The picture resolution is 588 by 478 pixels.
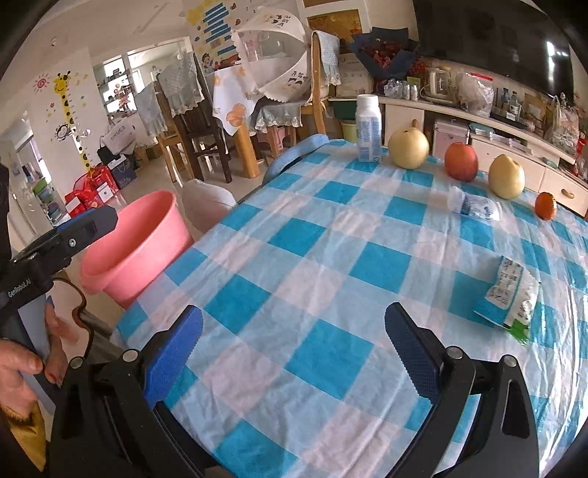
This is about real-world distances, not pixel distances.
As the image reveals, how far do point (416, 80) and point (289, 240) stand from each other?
1.431 metres

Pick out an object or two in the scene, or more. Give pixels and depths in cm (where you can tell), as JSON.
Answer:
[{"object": "crushed milk carton", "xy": [511, 298]}, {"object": "white bottle", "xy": [368, 129], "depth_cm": 36.7}, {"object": "basin", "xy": [136, 243]}, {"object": "grey cushion", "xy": [208, 199], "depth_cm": 40.1}, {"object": "small orange", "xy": [546, 206]}, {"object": "checked tablecloth", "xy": [312, 257], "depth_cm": 25.5}]

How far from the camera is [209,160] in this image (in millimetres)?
1784

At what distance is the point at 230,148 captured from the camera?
1441mm

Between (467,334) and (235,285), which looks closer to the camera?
(467,334)

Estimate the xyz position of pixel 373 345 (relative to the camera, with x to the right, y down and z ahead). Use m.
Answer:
(0.066, 0.086, 0.170)

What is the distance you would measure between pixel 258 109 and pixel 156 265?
4.642 ft

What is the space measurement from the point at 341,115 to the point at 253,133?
64.8cm

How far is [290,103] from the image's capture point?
1245mm

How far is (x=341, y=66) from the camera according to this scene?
1180 millimetres

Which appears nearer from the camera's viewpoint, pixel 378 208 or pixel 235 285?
pixel 235 285

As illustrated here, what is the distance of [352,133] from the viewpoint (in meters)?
1.393

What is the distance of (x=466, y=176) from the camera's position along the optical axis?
314 millimetres

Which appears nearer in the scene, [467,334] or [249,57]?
[467,334]

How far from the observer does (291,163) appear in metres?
0.471

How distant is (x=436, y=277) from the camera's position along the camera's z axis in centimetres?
20.4

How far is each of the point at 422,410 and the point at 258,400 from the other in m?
0.131

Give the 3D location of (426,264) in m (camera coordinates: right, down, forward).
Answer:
(0.144, 0.023, 0.218)
